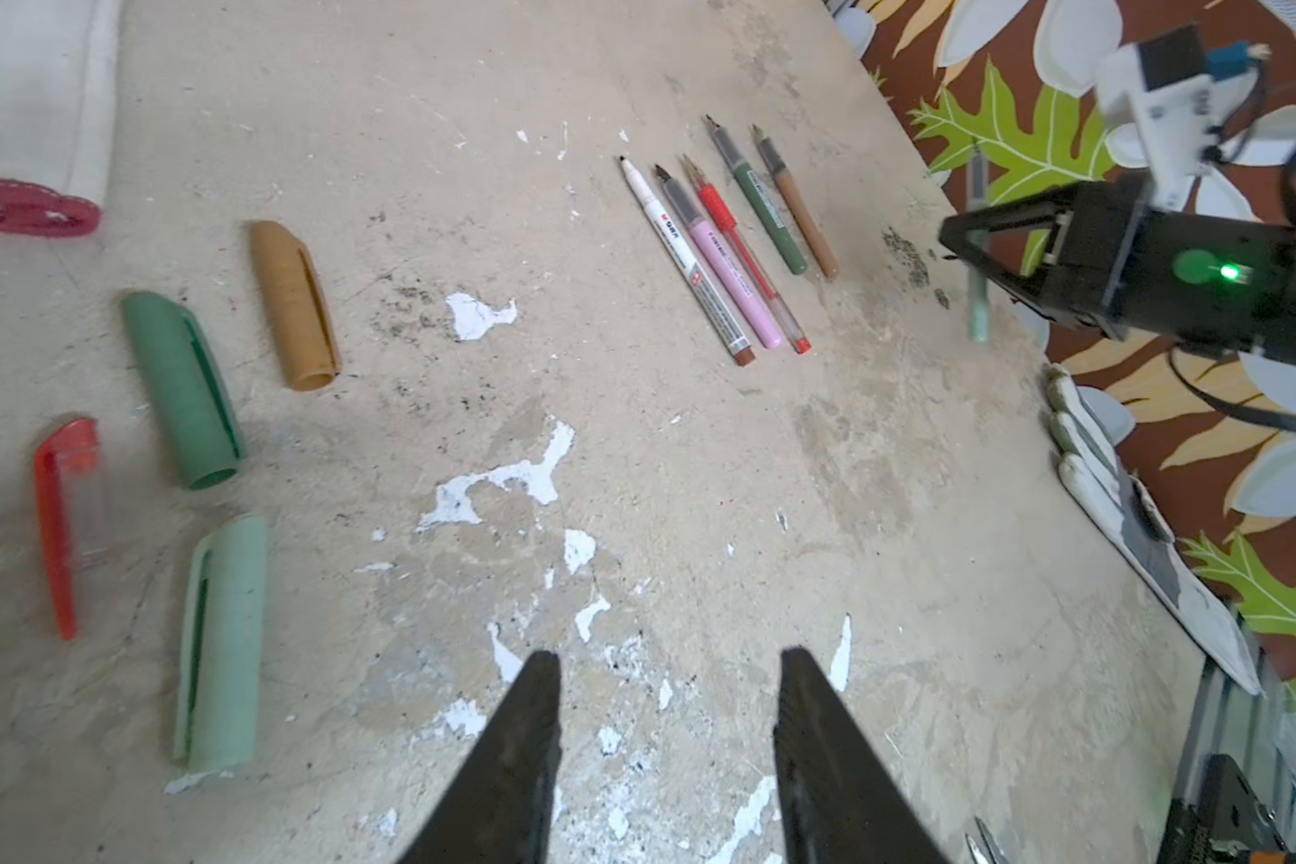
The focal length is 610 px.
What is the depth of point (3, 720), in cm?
13.6
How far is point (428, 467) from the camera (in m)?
0.21
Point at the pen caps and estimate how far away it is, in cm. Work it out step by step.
Position in the image: (182, 387)
Endpoints: (150, 291), (218, 482)
Size in pixels = sqrt((218 - 150)**2 + (482 - 291)**2) = 203 px
Physical size ~ 5.8 cm
Distance from the camera = focal length * physical size / size in pixels = 610 * 5.8 / 203 = 17.4 cm
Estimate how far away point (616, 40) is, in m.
0.41
